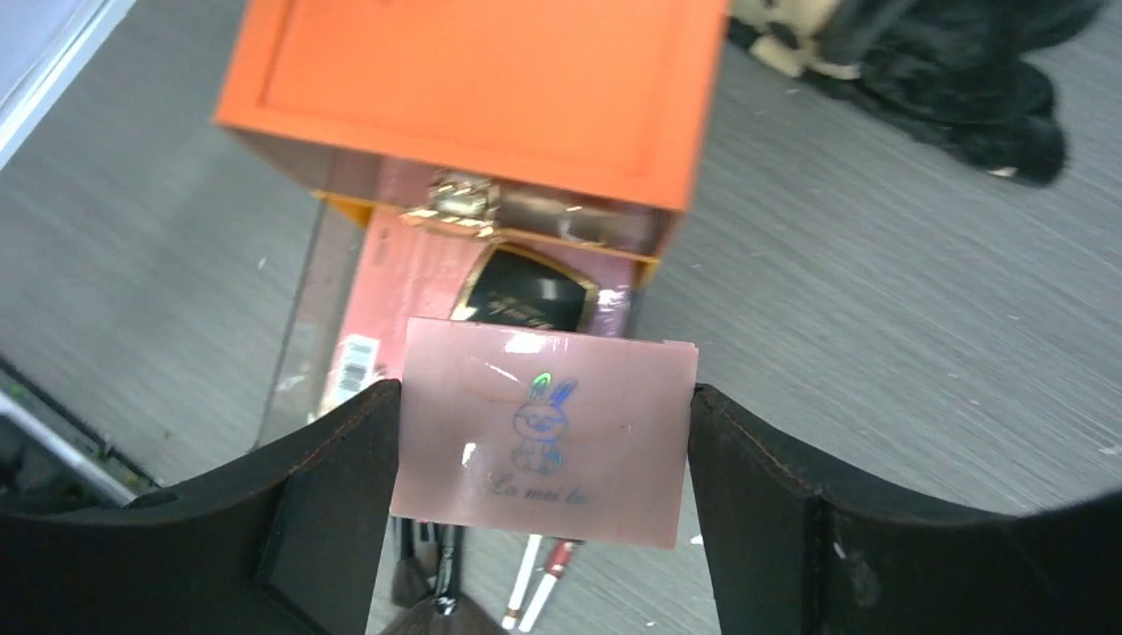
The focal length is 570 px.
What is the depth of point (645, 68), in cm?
18.7
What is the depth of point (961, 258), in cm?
38.9
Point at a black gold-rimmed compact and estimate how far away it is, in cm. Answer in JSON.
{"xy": [527, 291], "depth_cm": 28.6}
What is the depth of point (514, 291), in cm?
28.7
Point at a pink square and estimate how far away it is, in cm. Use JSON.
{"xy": [547, 413], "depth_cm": 14.4}
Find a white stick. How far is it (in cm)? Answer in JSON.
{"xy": [520, 581], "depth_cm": 37.9}
